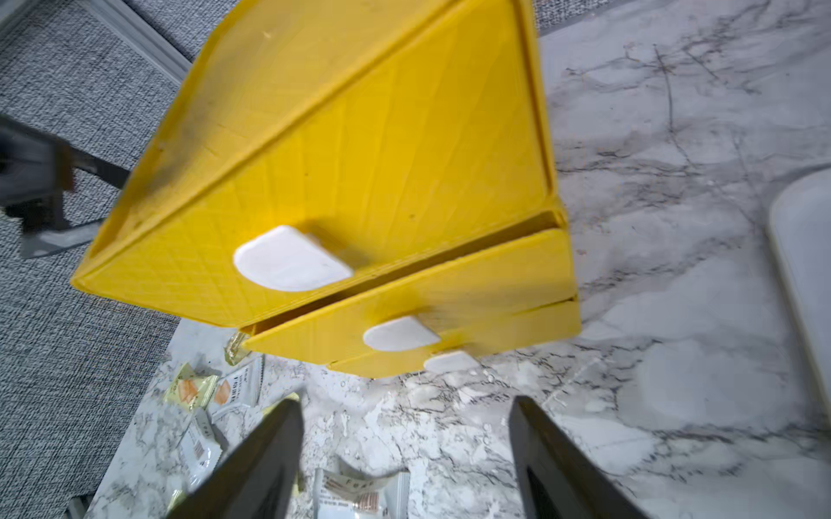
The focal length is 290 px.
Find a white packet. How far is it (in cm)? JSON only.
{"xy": [347, 498], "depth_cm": 23.2}
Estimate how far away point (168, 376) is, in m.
0.501
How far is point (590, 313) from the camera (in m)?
0.218
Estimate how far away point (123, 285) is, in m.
0.122
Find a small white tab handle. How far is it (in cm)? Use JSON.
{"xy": [402, 334], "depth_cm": 16.1}
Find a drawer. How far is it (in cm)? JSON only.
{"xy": [517, 276], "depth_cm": 13.3}
